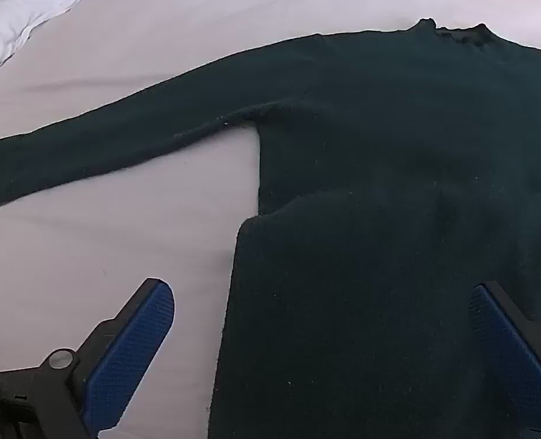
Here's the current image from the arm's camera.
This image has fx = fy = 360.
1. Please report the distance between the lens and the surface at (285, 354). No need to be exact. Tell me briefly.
202 mm or so.
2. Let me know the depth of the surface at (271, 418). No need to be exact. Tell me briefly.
Depth: 180 mm.
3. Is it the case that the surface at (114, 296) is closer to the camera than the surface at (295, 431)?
No.
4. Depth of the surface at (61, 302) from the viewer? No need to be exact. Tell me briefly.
It's about 244 mm away.
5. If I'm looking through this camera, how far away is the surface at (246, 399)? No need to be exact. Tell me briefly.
The surface at (246, 399) sits about 189 mm away.
